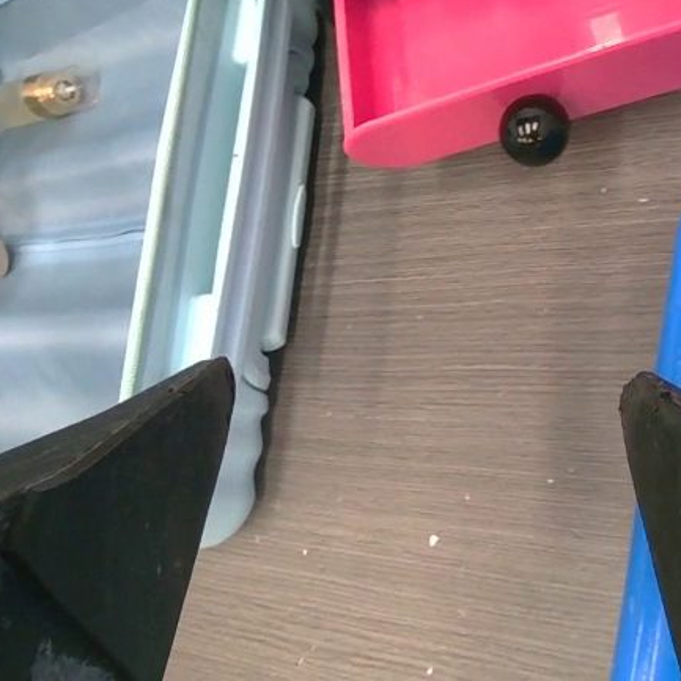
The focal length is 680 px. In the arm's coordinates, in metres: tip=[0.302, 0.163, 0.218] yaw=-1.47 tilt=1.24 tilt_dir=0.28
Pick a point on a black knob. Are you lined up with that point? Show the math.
Black knob: pixel (537, 123)
Where the gripper would land if it went straight down: (624, 464)
Gap right in the picture: about -0.003 m
Gap up in the picture: about 0.128 m
Picture right, in the arm's axes = (cos(yaw), sin(yaw)) = (cos(-1.47), sin(-1.47)) = (0.101, -0.995)
Picture up, in the arm's axes = (-sin(yaw), cos(yaw)) = (0.995, 0.101)
Move = gap right * picture right + gap up * picture up = -0.003 * (0.101, -0.995) + 0.128 * (0.995, 0.101) = (0.127, 0.016) m
Target = tip + move = (0.302, 0.163) + (0.127, 0.016) = (0.429, 0.179) m
Length of the move = sqrt(0.127^2 + 0.016^2) = 0.128 m
Lined up (within 0.02 m)? 0.128 >= 0.02, so no
